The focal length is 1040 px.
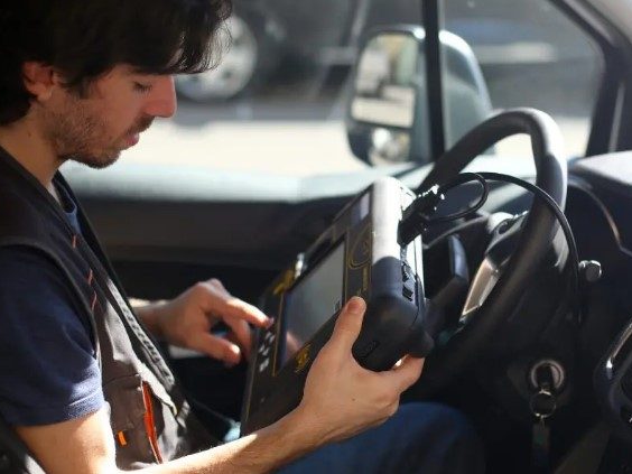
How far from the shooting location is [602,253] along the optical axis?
163cm

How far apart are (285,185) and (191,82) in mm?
3817

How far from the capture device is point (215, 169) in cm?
247

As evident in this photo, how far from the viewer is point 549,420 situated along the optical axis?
4.97ft

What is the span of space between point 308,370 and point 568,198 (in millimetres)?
632

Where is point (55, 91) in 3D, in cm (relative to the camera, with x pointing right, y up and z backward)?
(-33, 19, -134)

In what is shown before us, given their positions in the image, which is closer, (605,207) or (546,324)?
(546,324)

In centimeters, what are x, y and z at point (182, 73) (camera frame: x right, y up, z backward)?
(-18, 22, -140)

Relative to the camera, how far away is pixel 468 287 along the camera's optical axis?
1490 mm

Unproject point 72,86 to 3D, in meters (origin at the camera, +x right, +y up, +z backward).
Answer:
(-0.31, 0.19, -1.32)

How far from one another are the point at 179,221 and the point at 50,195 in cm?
102

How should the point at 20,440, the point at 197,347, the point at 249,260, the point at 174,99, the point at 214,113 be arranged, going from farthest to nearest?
the point at 214,113
the point at 249,260
the point at 197,347
the point at 174,99
the point at 20,440

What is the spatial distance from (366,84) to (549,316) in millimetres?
1292

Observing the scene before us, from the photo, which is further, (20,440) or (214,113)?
(214,113)

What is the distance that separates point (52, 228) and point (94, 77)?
196mm

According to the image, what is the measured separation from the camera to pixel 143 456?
1.43 meters

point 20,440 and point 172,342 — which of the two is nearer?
point 20,440

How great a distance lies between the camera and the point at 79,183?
2366 millimetres

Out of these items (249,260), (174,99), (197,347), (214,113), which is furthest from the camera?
(214,113)

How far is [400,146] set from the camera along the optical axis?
8.23 feet

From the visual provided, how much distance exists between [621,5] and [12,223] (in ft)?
3.56

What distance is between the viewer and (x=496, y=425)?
1629 mm

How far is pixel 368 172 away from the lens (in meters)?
2.44
